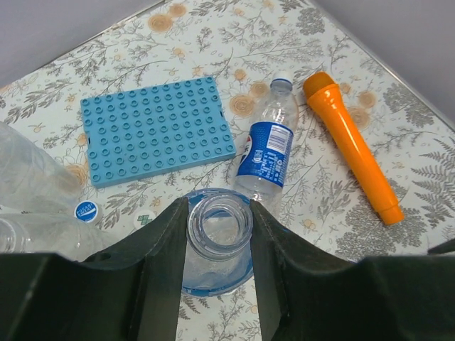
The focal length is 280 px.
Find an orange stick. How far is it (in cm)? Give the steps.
Position in the image: (351, 145)
Edge pixels: (312, 74), (391, 224)
Span in the image = sqrt((391 - 312)**2 + (224 - 74)**2) = 170 px
True span ~ 23.3 cm
Distance from the camera = focal length * true span / span in the image = 280 * 23.3 / 170 = 38.4 cm
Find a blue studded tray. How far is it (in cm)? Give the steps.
Position in the image: (156, 128)
Edge pixels: (87, 144), (223, 114)
Span in the image = sqrt((223 - 87)**2 + (144 - 114)**2) = 139 px
True span ~ 18.8 cm
Distance from the camera = focal length * true span / span in the image = 280 * 18.8 / 139 = 37.9 cm
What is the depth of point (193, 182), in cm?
37.8
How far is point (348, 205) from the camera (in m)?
0.387
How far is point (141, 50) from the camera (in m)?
0.441
